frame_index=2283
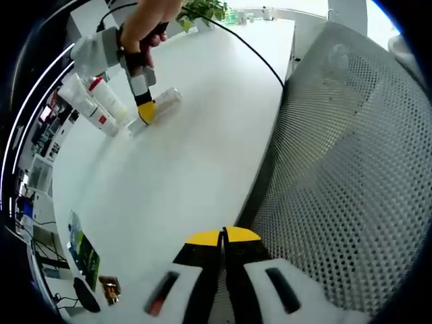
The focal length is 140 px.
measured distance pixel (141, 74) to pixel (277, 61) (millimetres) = 302
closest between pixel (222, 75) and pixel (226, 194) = pixel (226, 194)
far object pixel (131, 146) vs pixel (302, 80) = pixel (131, 146)
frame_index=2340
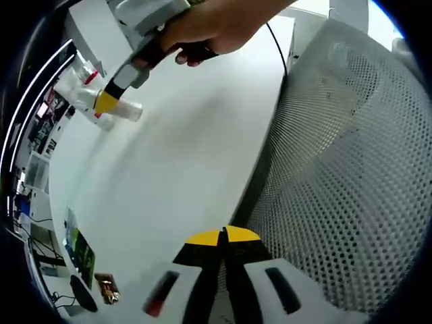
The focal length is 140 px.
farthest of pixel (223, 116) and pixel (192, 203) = pixel (223, 116)
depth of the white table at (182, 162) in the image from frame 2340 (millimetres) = 170
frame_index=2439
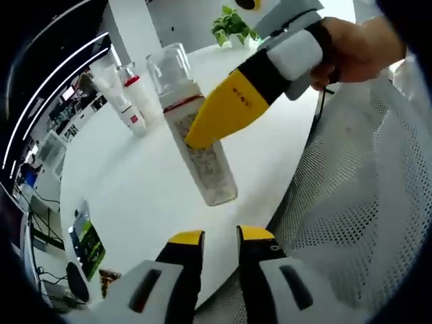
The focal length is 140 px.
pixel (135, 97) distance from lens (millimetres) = 262
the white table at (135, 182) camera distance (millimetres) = 222
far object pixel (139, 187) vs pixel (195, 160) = pixel (139, 187)
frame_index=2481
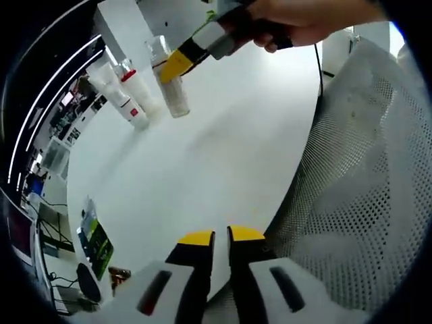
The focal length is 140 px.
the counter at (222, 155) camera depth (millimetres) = 196
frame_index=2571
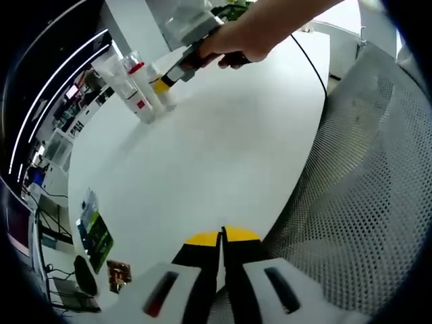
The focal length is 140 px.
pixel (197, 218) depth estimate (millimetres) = 155
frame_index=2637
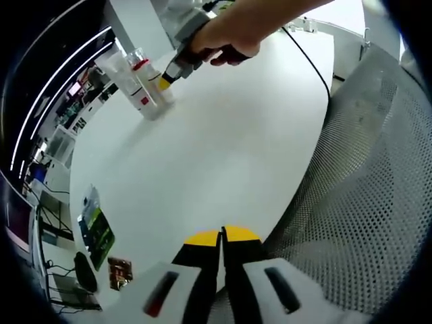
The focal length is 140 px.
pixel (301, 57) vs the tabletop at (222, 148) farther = pixel (301, 57)
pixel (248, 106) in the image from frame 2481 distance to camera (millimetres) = 236
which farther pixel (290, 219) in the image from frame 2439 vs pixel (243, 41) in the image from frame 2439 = pixel (243, 41) in the image from frame 2439
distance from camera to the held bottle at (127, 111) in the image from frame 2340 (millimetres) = 174
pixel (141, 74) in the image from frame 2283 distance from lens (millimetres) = 146
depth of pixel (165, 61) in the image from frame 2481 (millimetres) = 135
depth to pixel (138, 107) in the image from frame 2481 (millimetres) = 259
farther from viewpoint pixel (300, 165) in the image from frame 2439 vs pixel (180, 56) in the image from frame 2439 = pixel (300, 165) in the image from frame 2439
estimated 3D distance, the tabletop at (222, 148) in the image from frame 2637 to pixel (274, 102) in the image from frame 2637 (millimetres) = 127
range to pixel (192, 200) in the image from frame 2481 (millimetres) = 173
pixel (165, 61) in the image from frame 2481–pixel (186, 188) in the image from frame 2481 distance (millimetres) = 168
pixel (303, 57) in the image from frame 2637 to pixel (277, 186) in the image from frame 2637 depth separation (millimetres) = 163
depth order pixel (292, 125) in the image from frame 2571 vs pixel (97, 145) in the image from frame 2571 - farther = pixel (97, 145) in the image from frame 2571
